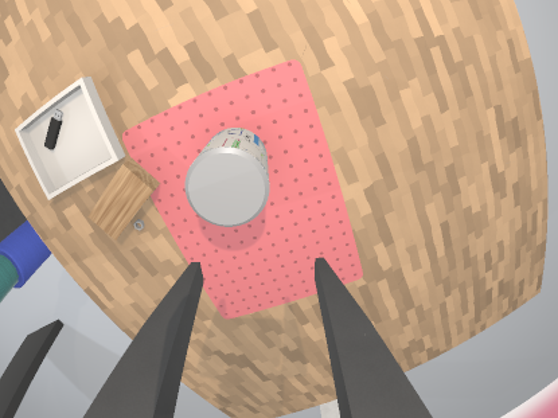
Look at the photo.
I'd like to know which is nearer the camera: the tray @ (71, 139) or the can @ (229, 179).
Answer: The can is the nearer one.
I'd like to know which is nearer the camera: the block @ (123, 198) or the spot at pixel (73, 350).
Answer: The block @ (123, 198) is the nearer one.
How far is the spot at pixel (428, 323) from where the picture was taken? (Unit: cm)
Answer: Depth: 50.2 centimeters.
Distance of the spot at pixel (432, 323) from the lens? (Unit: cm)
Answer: Approximately 50.3 centimeters.
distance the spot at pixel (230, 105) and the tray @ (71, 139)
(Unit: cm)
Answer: Looks like 21.6 centimeters.
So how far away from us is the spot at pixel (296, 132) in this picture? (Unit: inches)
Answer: It's roughly 13.6 inches from the lens.
